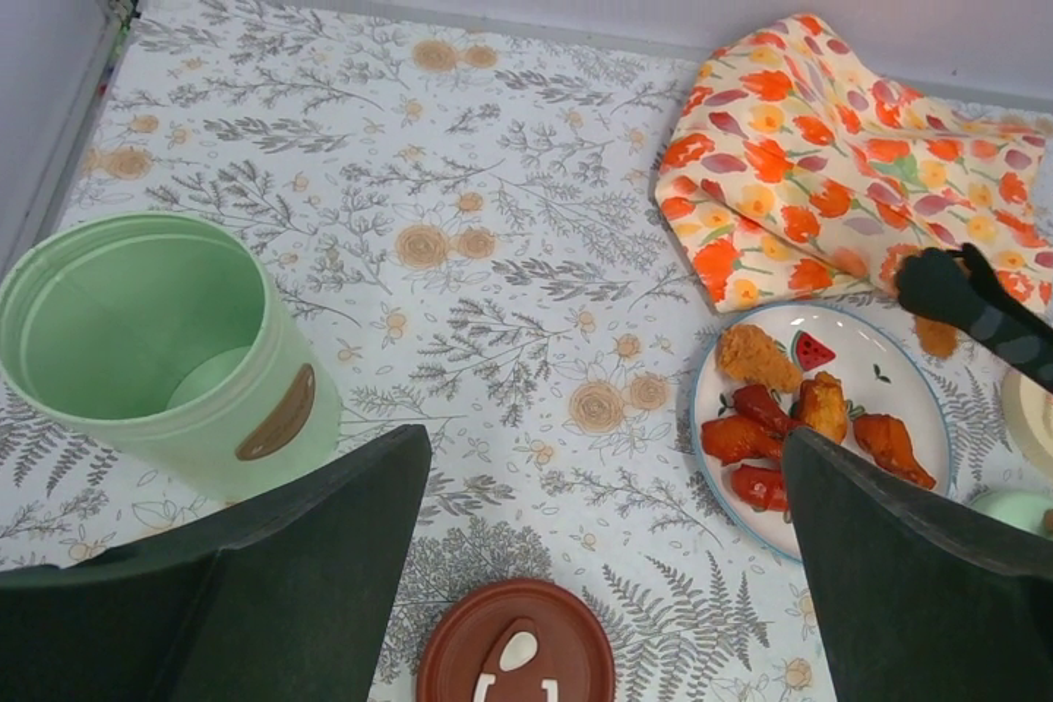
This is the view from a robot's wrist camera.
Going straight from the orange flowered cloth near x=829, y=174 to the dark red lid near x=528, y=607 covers 40.1 cm.
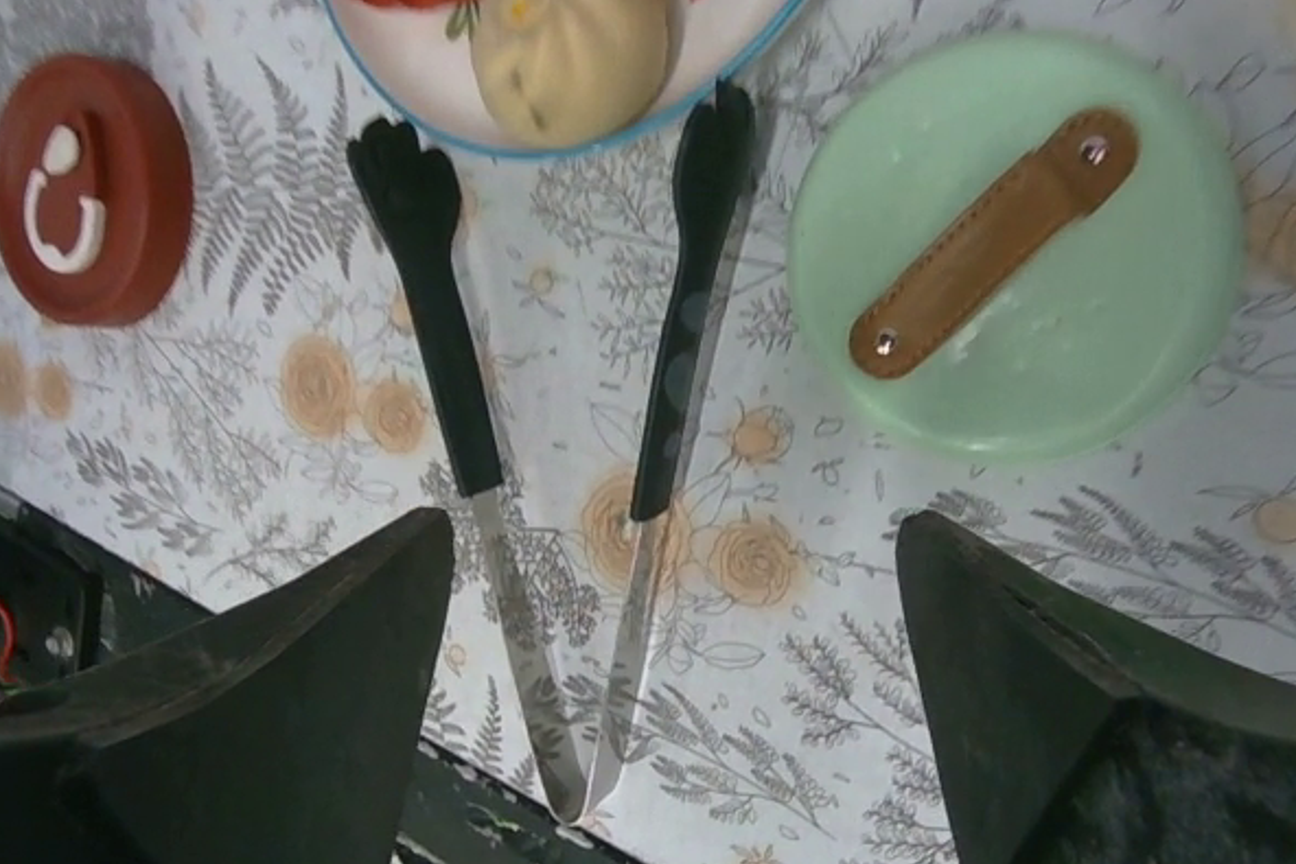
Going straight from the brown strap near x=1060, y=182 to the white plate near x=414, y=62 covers 21.3 cm.
